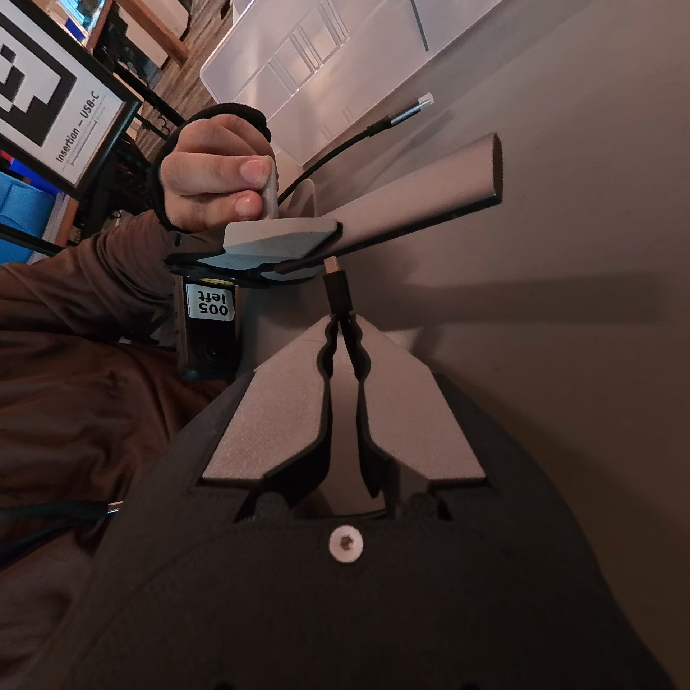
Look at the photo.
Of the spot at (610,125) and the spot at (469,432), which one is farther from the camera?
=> The spot at (610,125).
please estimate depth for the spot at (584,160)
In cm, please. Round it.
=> 14cm.
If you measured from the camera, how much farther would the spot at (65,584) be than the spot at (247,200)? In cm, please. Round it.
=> 9cm.
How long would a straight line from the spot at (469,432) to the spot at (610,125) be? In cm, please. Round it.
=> 17cm.
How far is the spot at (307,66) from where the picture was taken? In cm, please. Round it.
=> 21cm.
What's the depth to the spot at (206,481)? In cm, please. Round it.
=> 6cm.
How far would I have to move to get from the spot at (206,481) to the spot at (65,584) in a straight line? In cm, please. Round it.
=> 32cm.
